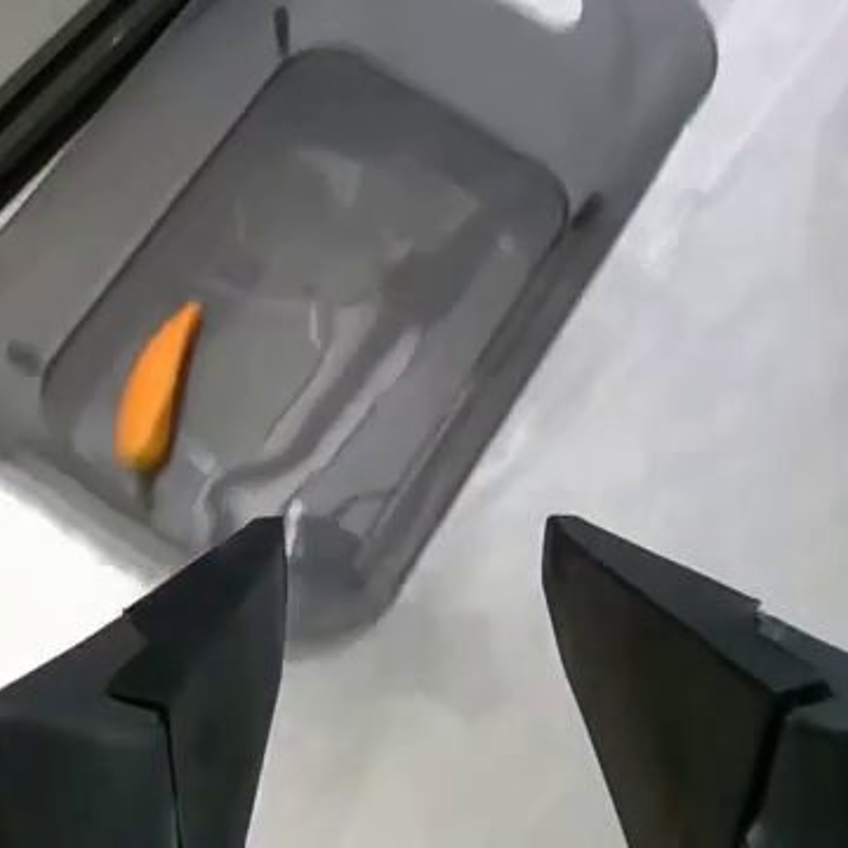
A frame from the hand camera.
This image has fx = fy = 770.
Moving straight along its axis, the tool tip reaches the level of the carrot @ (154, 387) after 0.129 m.
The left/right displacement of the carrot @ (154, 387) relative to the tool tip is 0.069 m to the left.
